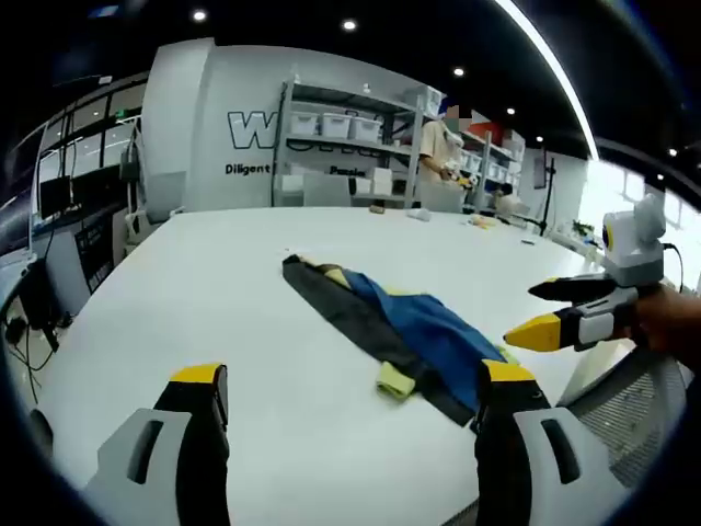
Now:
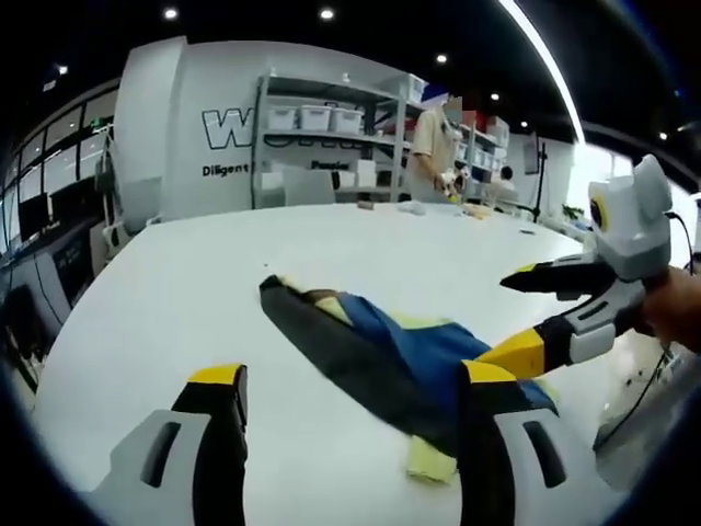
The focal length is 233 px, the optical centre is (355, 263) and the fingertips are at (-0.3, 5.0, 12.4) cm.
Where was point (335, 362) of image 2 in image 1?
[336, 313]
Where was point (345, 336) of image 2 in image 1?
[346, 297]
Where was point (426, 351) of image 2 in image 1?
[404, 310]
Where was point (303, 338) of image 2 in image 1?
[316, 298]
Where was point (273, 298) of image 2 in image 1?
[293, 270]
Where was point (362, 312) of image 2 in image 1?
[360, 283]
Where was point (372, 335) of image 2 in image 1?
[366, 297]
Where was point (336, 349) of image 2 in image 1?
[339, 305]
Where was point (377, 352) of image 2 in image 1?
[368, 308]
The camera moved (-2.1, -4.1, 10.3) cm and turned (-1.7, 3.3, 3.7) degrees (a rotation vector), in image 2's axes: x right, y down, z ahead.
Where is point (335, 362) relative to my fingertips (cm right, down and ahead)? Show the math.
Same point in image 1: (336, 313)
Lens distortion: too large to triangulate
Depth by eye ~ 23.6 cm
Right of the camera ~ -2.1 cm
Down from the camera ~ 10.8 cm
Offset = (right, down, depth) - fingertips = (-2.1, 10.8, 23.6) - (-0.3, 5.0, 12.4) = (-1.8, 5.8, 11.2) cm
Between the fingers? no
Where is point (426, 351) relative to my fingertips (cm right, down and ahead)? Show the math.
Same point in image 1: (404, 310)
Lens distortion: too large to triangulate
Depth by eye ~ 23.2 cm
Right of the camera ~ 7.7 cm
Down from the camera ~ 9.6 cm
Offset = (right, down, depth) - fingertips = (7.7, 9.6, 23.2) - (-0.3, 5.0, 12.4) = (8.0, 4.6, 10.8) cm
Between the fingers? no
